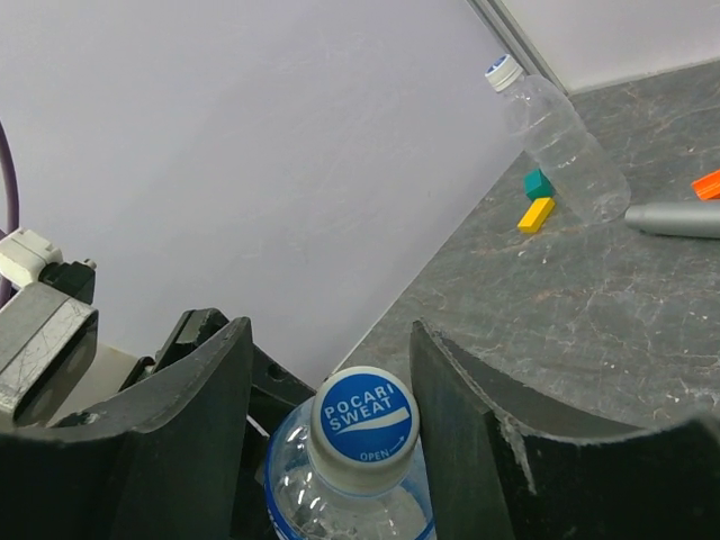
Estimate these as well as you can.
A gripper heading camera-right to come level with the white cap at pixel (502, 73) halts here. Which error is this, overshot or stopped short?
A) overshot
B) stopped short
B
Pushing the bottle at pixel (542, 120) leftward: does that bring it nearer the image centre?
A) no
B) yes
B
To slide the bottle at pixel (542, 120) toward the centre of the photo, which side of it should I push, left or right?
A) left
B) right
B
